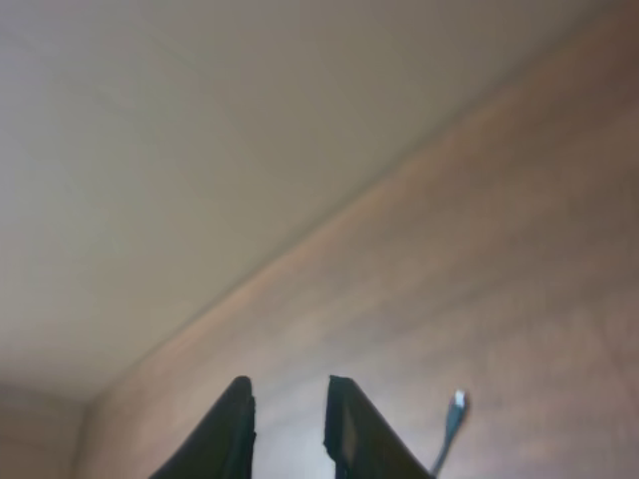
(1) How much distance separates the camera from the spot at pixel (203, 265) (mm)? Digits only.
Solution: 729
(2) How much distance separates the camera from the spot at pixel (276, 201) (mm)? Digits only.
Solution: 643
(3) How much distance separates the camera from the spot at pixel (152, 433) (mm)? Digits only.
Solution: 774
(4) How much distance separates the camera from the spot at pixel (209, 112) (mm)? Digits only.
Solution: 522
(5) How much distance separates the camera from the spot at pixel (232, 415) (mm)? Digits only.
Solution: 73
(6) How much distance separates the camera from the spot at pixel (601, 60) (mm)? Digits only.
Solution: 456
